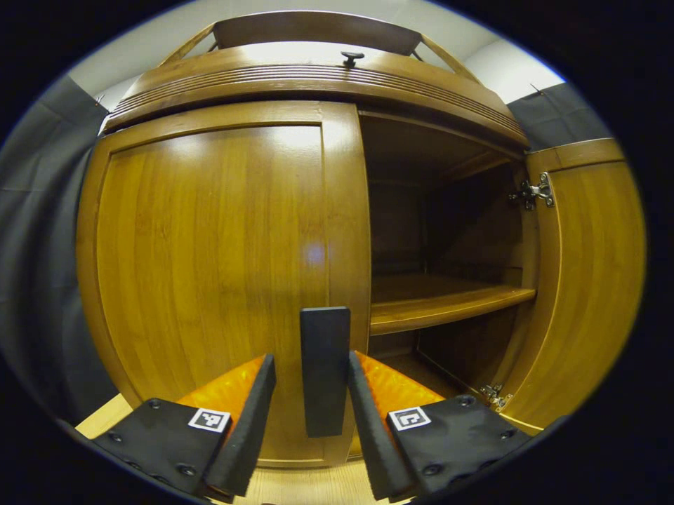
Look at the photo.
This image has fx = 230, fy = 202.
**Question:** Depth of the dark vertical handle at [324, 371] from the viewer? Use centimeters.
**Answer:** 12.9 cm.

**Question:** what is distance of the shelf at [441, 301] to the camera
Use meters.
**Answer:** 0.252 m.

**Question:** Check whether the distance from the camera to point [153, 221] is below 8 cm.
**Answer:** No.

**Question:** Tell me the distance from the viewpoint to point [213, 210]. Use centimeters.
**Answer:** 14.9 cm.

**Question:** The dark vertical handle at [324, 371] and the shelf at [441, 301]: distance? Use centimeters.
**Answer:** 18.6 cm.

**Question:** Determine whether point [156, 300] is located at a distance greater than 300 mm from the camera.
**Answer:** No.

